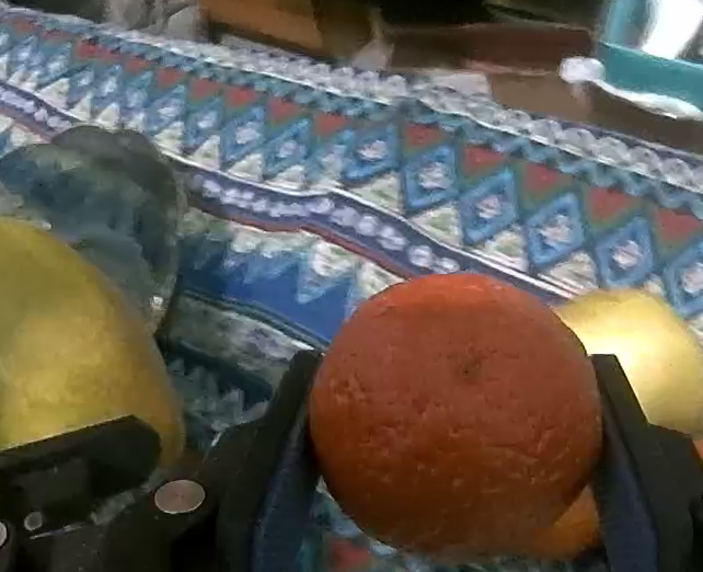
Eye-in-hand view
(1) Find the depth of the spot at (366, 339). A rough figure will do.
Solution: Around 10 cm
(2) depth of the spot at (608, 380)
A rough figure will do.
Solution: Around 11 cm
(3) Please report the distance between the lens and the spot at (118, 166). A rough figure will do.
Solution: Around 39 cm
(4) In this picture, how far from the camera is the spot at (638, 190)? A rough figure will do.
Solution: Around 31 cm
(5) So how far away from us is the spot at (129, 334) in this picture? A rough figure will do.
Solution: Around 16 cm
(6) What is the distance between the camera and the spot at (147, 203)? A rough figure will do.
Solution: Around 38 cm
